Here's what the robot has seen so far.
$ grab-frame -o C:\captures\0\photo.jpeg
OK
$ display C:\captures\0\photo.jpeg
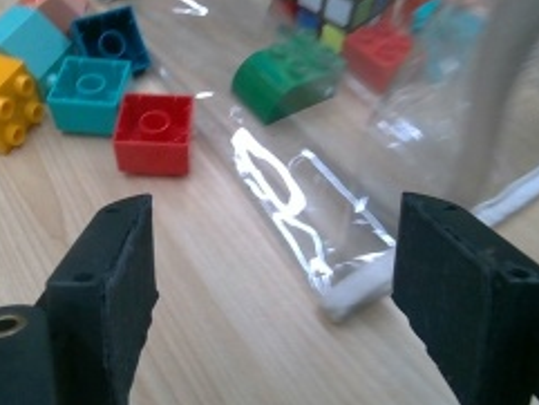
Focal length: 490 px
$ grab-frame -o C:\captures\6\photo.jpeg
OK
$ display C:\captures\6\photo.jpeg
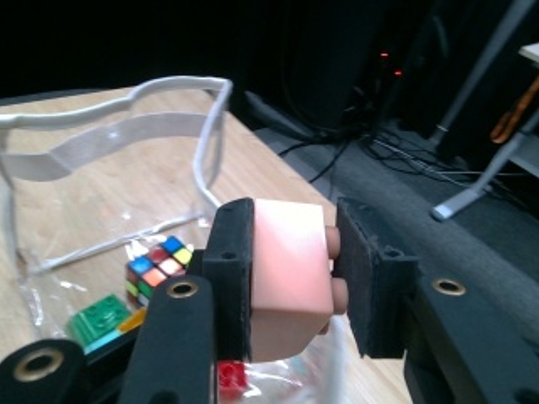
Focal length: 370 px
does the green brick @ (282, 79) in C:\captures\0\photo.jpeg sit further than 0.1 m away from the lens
yes

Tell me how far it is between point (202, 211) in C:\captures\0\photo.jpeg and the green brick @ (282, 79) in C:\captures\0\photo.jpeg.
0.078 m

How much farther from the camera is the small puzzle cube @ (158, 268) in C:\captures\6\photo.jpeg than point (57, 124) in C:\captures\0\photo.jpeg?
0.116 m

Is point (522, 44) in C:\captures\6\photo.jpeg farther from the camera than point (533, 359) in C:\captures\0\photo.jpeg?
yes

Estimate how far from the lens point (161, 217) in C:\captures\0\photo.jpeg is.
0.205 m

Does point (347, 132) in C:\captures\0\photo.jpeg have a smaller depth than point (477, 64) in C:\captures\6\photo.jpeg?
yes

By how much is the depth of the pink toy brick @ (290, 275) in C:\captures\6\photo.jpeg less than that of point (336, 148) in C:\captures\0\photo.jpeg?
0.151 m

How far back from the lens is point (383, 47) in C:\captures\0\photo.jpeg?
0.256 m

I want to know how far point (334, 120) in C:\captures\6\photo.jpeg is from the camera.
1.759 m

